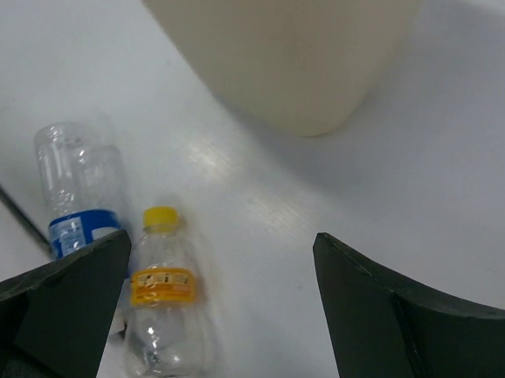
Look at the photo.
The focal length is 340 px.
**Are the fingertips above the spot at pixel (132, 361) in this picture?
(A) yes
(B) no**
A

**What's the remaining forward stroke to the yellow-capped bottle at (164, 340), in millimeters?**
15 mm.

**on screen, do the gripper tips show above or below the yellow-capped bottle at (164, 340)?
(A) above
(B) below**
A

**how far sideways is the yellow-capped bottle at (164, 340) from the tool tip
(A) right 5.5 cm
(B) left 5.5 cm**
B

